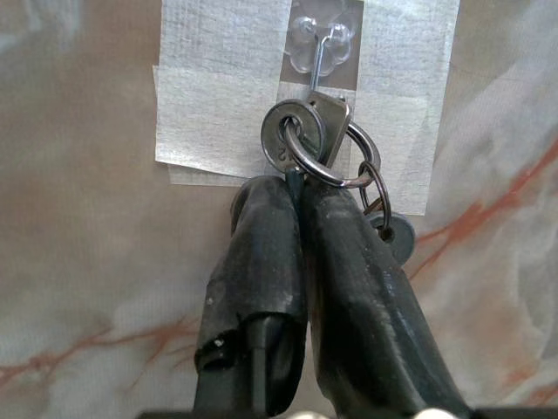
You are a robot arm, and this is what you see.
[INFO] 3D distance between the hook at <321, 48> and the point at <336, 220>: 5.4 cm
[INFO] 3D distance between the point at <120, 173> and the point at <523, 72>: 13.9 cm
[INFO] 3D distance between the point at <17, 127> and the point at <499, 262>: 18.2 cm
